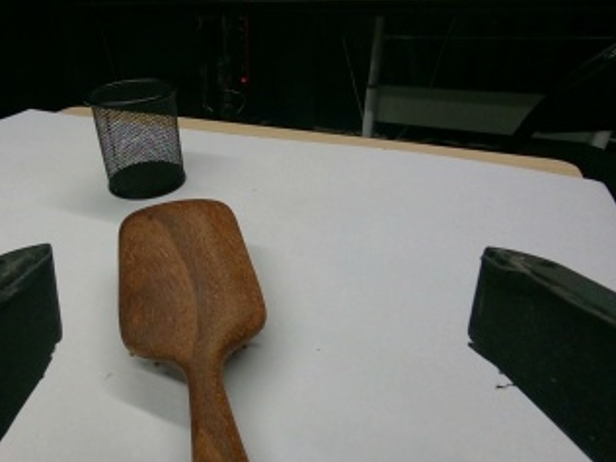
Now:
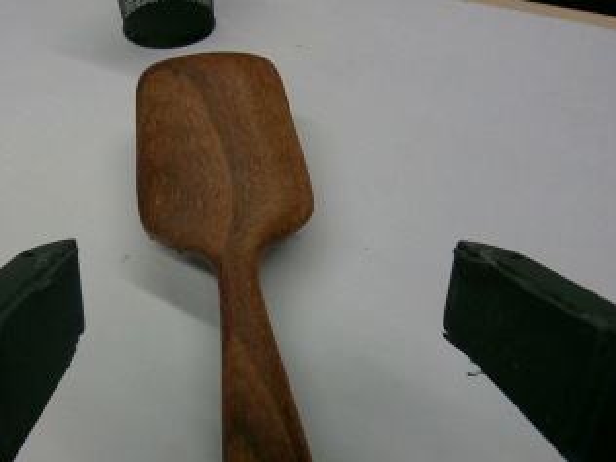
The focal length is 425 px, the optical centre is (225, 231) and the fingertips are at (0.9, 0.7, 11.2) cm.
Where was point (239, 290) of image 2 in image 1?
[204, 388]
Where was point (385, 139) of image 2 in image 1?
[327, 258]
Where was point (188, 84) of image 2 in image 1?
[159, 226]
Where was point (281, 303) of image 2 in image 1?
[245, 403]
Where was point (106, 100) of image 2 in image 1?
[93, 243]
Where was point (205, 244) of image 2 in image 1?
[175, 352]
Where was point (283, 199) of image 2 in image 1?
[239, 311]
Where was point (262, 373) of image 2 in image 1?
[226, 458]
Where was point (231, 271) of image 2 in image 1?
[197, 373]
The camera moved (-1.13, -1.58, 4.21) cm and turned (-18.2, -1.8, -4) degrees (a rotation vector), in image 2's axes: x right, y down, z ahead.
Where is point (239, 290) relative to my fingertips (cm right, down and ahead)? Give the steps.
In image 1: (204, 388)
Lens distortion: small
Corrected for the turn = (204, 388) rotated by (18.2, 1.8, 4) degrees = (213, 245)
Parallax in y = 245 − 290 = -45 px
Pixels from centre = 245 − 231 = 14 px
Depth = (focal length × move down − pixels from centre × move ahead) / parallax = (425 × (-1.58) − 14 × 4.21) / (-45) = (-671.5 − 58.94) / (-45) = -730.44 / (-45) = 16.2 cm
Right of the camera = (x − centre x) × depth / focal length = (239 − 225) × 16.2 / 425 = 0.5 cm
Down from the camera = (y − centre y) × depth / focal length = (290 − 231) × 16.2 / 425 = 2.2 cm
From the fingertips = (right, down, depth) − fingertips = (0.5, 2.2, 16.2) − (0.9, 0.7, 11.2) = (-0.4, 1.5, 5.0) cm
If I closed now, would that point be between the fingertips? no
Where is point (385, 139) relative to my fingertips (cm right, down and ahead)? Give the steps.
In image 1: (327, 258)
Lens distortion: small
Corrected for the turn = (327, 258) rotated by (18.2, 1.8, 4) degrees = (347, 128)
Parallax in x = 347 − 385 = -38 px
Pixels from centre = 347 − 225 = 122 px
Depth = (focal length × move right − pixels from centre × move ahead) / parallax = (425 × (-1.13) − 122 × 4.21) / (-38) = (-480.25 − 513.62) / (-38) = -993.87 / (-38) = 26.2 cm
Right of the camera = (x − centre x) × depth / focal length = (385 − 225) × 26.2 / 425 = 9.9 cm
Down from the camera = (y − centre y) × depth / focal length = (139 − 231) × 26.2 / 425 = -5.7 cm
From the fingertips = (right, down, depth) − fingertips = (9.9, -5.7, 26.2) − (0.9, 0.7, 11.2) = (9.0, -6.4, 15.0) cm
If I closed now, would that point be between the fingertips? no
